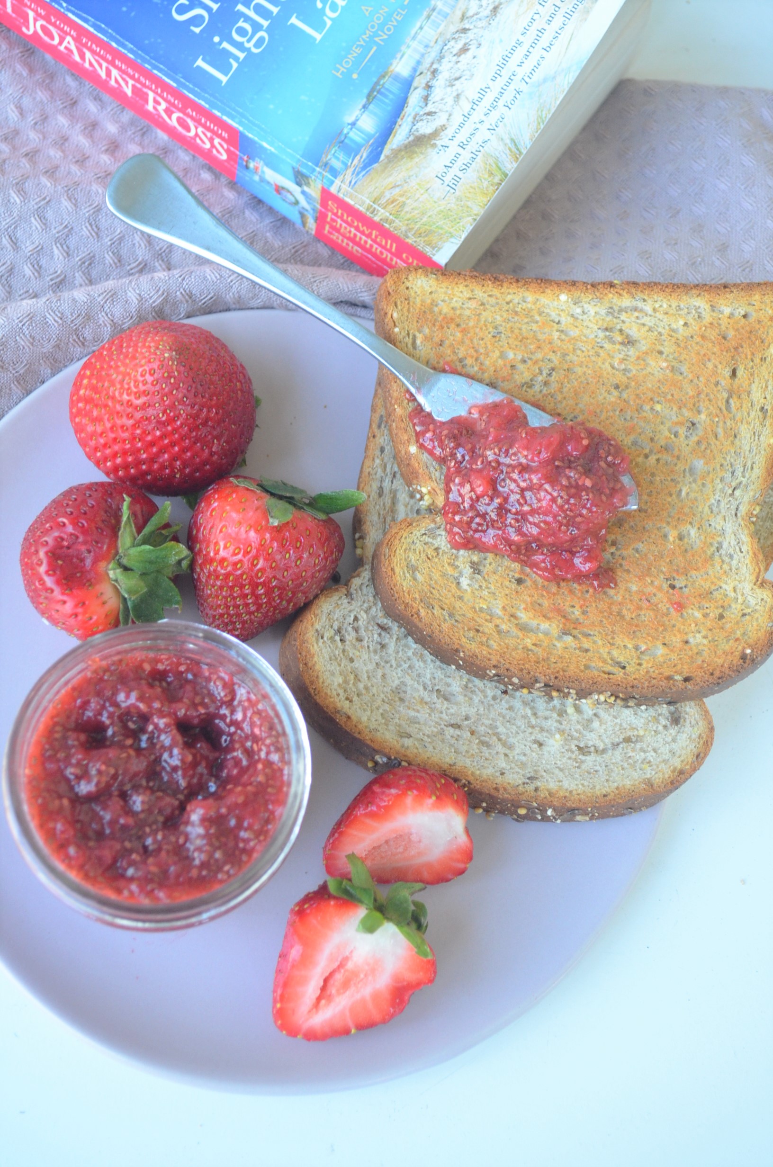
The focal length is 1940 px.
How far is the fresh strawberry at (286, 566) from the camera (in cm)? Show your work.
Opposite edges: (188, 546), (343, 546)
Physical size ~ 3.9 cm
Size in pixels = 343 - 188 = 155 px
Depth = focal length * physical size / size in pixels = 1940 * 3.9 / 155 = 48.8 cm
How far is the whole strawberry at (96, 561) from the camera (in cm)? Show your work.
Opposite edges: (20, 559), (192, 559)
Physical size ~ 4.3 cm
Size in pixels = 192 - 20 = 172 px
Depth = focal length * physical size / size in pixels = 1940 * 4.3 / 172 = 48.5 cm
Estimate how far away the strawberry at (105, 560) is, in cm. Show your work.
Opposite edges: (20, 558), (192, 558)
Physical size ~ 4.3 cm
Size in pixels = 192 - 20 = 172 px
Depth = focal length * physical size / size in pixels = 1940 * 4.3 / 172 = 48.5 cm
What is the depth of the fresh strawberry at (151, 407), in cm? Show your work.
Opposite edges: (69, 410), (256, 411)
Physical size ~ 4.8 cm
Size in pixels = sqrt((256 - 69)**2 + (411 - 410)**2) = 187 px
Depth = focal length * physical size / size in pixels = 1940 * 4.8 / 187 = 49.8 cm
